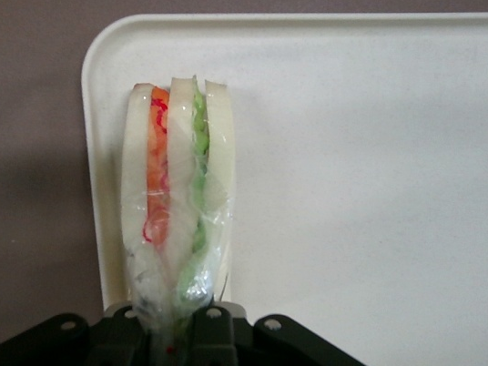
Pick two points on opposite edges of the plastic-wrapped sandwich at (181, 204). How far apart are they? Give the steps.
Physical size ≈ 4.2 cm
Edge pixels: (121, 204), (232, 204)
Size in pixels = 232 − 121 = 111 px
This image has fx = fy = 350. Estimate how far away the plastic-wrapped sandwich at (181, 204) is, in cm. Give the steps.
Depth = focal length × physical size ÷ size in pixels = 350 × 4.2 ÷ 111 = 13.2 cm
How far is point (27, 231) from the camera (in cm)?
20.5
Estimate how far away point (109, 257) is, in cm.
20.9
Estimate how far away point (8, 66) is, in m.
0.191
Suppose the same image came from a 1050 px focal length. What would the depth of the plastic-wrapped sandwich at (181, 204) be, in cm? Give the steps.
Depth = focal length × physical size ÷ size in pixels = 1050 × 4.2 ÷ 111 = 39.7 cm
